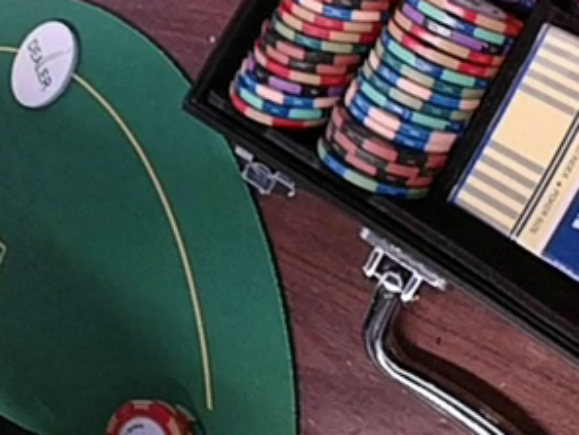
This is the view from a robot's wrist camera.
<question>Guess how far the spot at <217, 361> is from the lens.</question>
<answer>Approximately 25.3 centimeters</answer>
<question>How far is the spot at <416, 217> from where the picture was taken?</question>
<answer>Approximately 19.4 centimeters</answer>
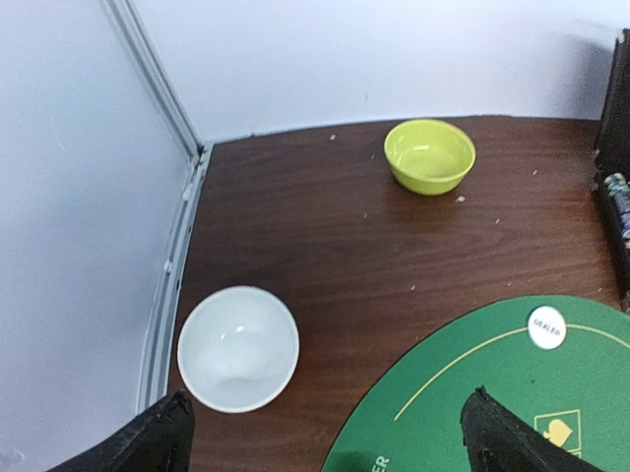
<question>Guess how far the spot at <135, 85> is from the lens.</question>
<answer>Approximately 38.6 centimeters</answer>
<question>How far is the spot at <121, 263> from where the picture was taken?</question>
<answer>Approximately 36.0 centimeters</answer>
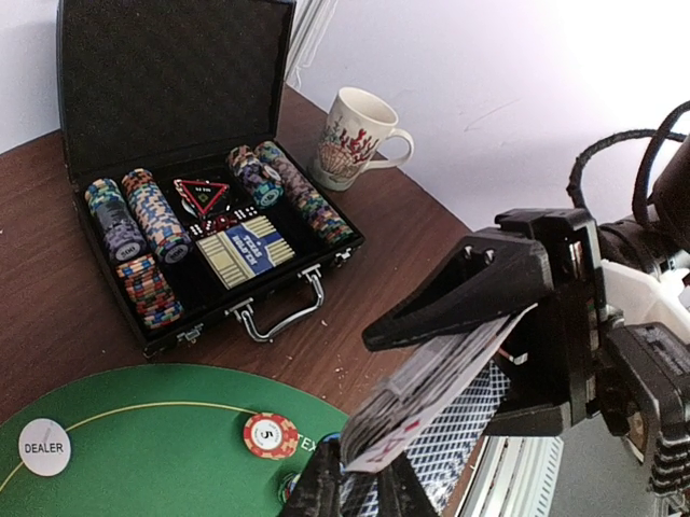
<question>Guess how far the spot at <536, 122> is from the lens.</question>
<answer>Approximately 55.6 centimeters</answer>
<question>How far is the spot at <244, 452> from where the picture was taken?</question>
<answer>Approximately 27.4 centimeters</answer>
